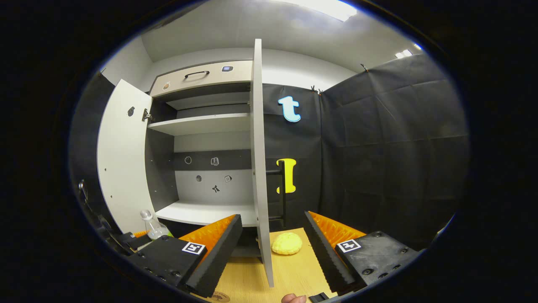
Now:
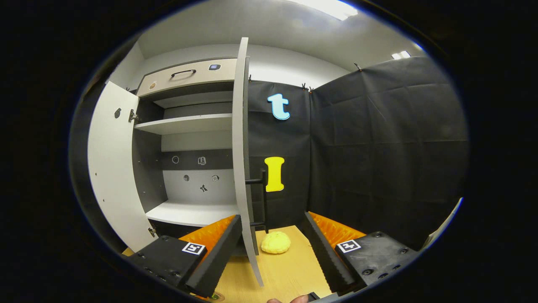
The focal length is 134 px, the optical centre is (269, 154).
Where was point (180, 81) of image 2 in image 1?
[194, 81]
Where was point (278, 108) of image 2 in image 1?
[289, 110]
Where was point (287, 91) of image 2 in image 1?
[297, 94]
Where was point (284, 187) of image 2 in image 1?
[296, 189]
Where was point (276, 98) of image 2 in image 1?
[287, 100]
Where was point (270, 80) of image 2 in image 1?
[280, 82]
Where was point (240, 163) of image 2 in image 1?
[262, 153]
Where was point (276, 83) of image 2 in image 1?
[286, 86]
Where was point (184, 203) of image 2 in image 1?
[196, 203]
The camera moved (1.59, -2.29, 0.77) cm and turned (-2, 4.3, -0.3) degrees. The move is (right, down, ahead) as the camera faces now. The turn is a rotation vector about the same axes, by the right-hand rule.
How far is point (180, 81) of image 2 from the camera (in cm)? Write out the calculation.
Same point in image 1: (194, 81)
Lens distortion: too large to triangulate
Depth by eye ≈ 37.1 cm
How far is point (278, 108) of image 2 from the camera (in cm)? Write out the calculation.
Same point in image 1: (289, 110)
Lens distortion: too large to triangulate
Depth by eye ≈ 108.2 cm
